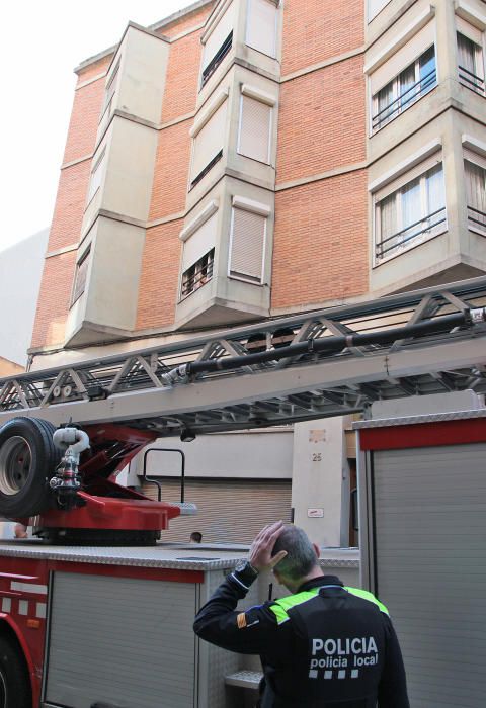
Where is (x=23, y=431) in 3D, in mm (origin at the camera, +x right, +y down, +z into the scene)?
(-2205, 779, 6156)

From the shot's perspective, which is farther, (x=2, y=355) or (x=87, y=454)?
(x=2, y=355)

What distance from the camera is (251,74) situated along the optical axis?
1511 centimetres

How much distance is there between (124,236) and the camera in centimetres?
1644

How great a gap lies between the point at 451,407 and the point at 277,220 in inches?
402

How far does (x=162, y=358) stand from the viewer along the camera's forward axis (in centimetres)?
688

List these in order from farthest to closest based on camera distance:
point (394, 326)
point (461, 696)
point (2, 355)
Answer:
point (2, 355)
point (394, 326)
point (461, 696)

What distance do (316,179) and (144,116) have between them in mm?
6612

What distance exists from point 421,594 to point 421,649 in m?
0.24

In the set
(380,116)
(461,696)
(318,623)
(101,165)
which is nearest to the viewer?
(318,623)

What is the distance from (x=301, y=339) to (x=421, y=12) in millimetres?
10148

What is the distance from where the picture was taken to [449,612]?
2.83m

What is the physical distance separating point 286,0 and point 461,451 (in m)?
17.0

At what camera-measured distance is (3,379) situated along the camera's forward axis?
25.6 ft

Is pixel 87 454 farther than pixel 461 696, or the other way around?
pixel 87 454

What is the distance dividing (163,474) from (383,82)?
10.2 meters

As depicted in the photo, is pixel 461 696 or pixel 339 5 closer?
pixel 461 696

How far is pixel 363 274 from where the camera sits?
1252 centimetres

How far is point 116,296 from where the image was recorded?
15820 mm

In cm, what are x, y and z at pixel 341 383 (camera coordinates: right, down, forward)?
(78, 24, 482)

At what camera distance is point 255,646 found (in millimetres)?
2340

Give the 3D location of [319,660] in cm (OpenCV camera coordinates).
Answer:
(28, 112, 223)

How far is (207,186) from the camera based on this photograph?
1481 centimetres
